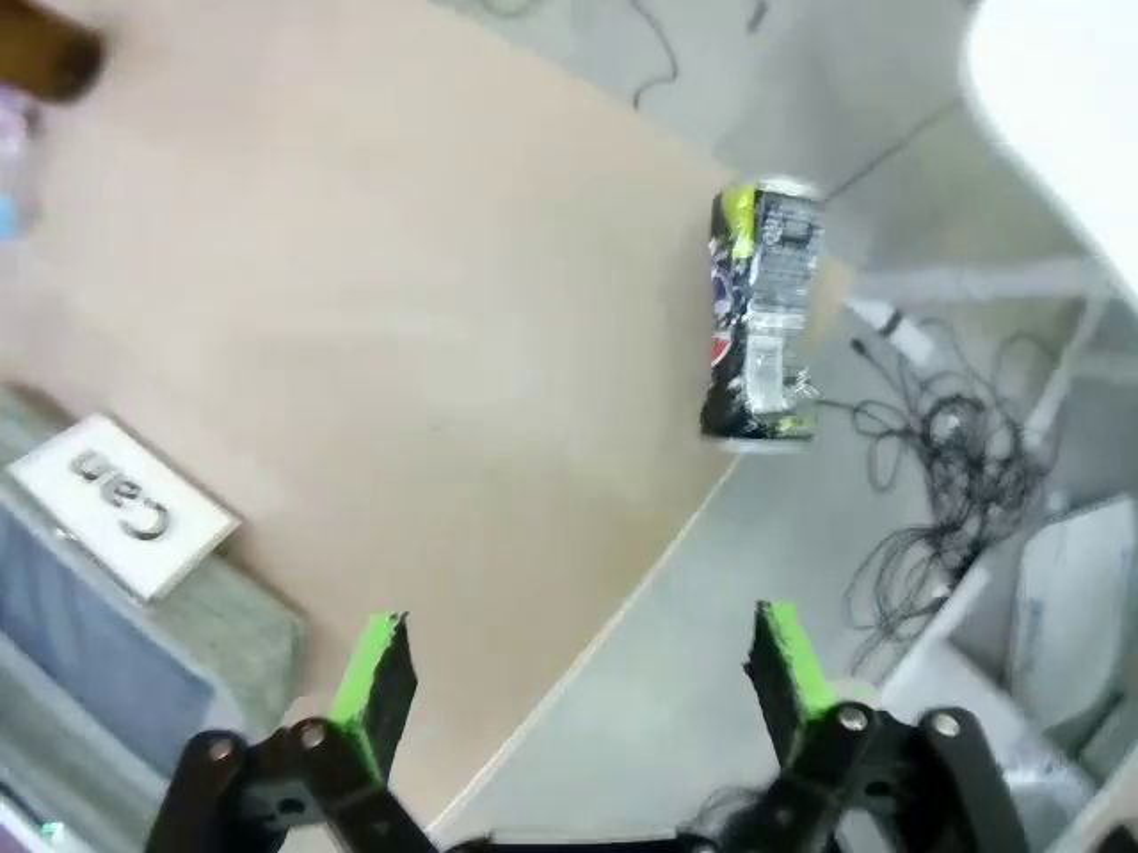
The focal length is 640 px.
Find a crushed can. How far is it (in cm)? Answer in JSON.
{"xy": [763, 318], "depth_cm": 25.0}
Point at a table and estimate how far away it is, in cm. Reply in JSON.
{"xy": [358, 267], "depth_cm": 29.1}
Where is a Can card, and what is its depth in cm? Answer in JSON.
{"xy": [125, 507], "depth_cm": 26.6}
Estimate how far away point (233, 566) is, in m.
0.315
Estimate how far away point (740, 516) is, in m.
1.201
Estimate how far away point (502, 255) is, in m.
0.290
